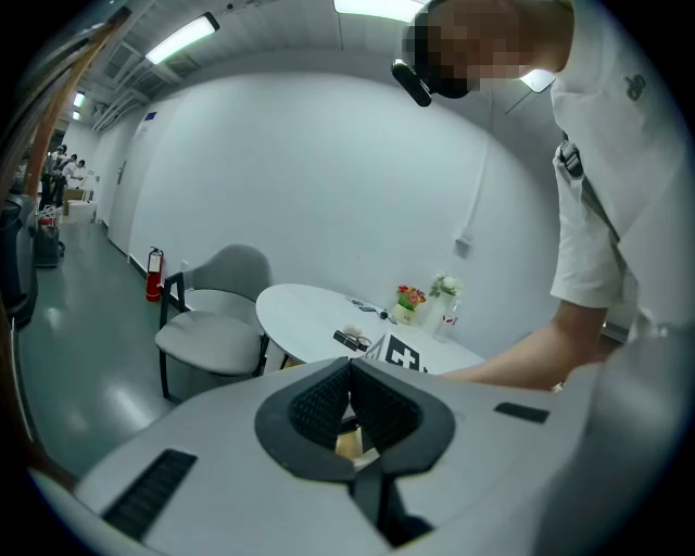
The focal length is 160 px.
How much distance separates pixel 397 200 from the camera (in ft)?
2.734

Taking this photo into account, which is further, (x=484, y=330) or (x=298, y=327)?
(x=484, y=330)

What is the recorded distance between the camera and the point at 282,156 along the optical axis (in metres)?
0.825

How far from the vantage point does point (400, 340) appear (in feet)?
0.684

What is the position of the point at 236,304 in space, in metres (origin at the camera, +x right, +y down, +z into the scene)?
(-0.715, 0.182, 0.937)

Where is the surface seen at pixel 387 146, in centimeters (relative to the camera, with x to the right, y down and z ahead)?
(23.3, -75.6, 78.7)

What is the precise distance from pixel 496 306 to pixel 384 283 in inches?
32.92

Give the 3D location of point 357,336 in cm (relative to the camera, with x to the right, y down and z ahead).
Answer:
(3.3, 18.0, 47.8)

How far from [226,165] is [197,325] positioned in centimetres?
103.1

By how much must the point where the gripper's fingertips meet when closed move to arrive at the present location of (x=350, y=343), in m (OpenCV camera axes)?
(0.001, 0.128, 0.313)

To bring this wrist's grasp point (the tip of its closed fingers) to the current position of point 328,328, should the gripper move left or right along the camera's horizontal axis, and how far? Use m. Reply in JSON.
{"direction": "left", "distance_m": 0.063}

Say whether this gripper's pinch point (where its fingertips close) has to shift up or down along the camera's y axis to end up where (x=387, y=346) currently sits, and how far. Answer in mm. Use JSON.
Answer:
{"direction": "down", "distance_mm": 33}

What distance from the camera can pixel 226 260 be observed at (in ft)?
2.491

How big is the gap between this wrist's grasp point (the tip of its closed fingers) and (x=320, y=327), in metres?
0.381

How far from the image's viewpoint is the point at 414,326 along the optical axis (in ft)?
2.803

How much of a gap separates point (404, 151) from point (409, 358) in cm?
105.6

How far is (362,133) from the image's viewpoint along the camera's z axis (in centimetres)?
78.1

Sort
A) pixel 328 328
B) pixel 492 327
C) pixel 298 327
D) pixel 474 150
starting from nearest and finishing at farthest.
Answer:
pixel 298 327, pixel 328 328, pixel 474 150, pixel 492 327

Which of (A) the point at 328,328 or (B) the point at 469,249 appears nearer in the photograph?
(A) the point at 328,328

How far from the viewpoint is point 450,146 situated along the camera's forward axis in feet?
2.498

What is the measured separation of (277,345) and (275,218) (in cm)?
78.8

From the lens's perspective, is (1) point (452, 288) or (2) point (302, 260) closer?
(1) point (452, 288)

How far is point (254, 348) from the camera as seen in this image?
0.656m

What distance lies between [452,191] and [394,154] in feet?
1.314

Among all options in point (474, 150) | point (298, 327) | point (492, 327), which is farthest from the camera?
point (492, 327)

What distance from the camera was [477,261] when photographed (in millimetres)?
858

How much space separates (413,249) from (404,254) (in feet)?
0.193
